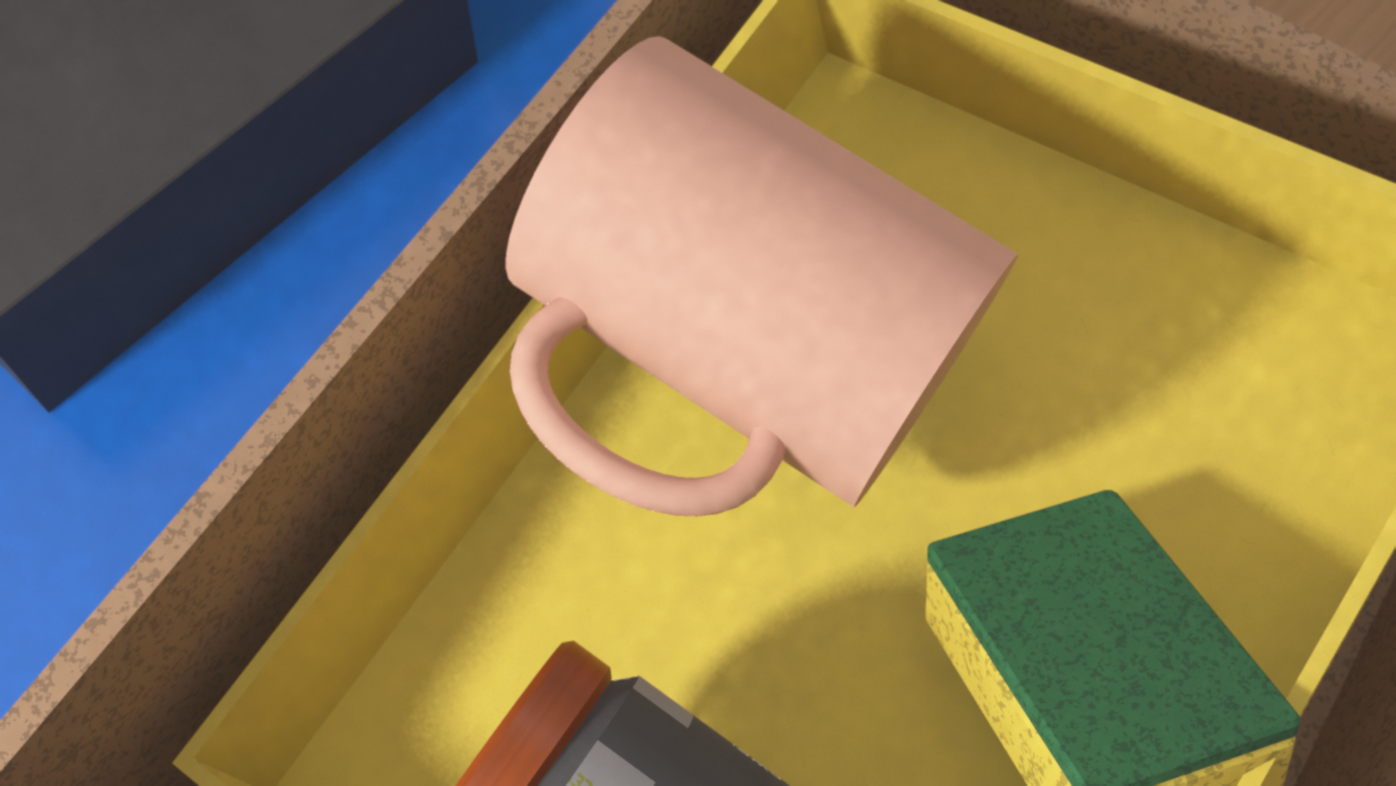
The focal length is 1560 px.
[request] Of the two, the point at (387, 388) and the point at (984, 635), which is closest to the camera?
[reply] The point at (984, 635).
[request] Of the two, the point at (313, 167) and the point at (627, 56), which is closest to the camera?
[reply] The point at (627, 56).
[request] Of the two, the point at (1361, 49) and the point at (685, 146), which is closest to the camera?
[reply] The point at (685, 146).
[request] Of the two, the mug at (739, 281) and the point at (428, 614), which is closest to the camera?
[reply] The mug at (739, 281).
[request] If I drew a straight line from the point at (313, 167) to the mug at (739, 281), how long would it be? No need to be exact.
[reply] 24 centimetres.
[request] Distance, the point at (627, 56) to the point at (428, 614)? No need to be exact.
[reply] 18 centimetres.
